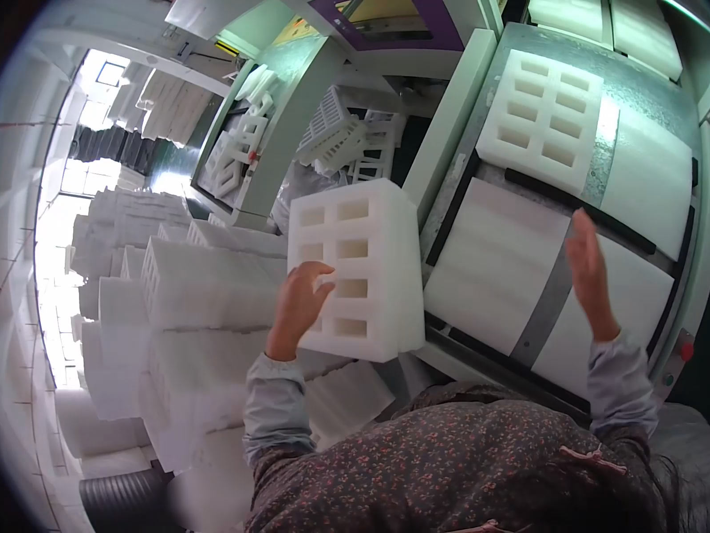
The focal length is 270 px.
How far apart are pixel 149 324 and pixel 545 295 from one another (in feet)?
4.14

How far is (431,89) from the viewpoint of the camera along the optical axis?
3.985ft

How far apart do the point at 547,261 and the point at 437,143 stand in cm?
35.9

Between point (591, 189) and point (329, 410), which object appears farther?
point (329, 410)

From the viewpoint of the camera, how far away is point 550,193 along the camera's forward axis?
44.4 cm

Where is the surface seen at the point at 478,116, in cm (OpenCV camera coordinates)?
(29.1, -36.8, 54.2)

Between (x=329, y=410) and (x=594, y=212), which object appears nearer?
(x=594, y=212)

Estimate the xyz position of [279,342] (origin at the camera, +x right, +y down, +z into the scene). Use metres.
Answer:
(-0.108, 0.106, 0.368)

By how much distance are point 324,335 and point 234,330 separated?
32.83 inches

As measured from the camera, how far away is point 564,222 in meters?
0.43

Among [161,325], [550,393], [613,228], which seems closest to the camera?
[613,228]

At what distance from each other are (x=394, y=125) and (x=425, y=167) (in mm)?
1071

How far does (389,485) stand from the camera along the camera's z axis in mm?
173

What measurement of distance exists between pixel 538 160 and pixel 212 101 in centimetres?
514.9

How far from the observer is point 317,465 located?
0.704 ft

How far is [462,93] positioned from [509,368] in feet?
2.12

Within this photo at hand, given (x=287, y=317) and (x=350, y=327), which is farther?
(x=350, y=327)

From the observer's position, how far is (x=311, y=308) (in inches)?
15.49

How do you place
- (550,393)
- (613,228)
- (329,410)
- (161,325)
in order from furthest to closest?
(329,410) → (161,325) → (550,393) → (613,228)

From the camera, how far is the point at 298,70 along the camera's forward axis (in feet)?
3.08

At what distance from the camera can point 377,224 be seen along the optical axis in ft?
1.48

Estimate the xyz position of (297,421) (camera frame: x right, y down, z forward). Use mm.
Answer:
(-90, 226, 352)

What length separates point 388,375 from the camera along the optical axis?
146.8 cm
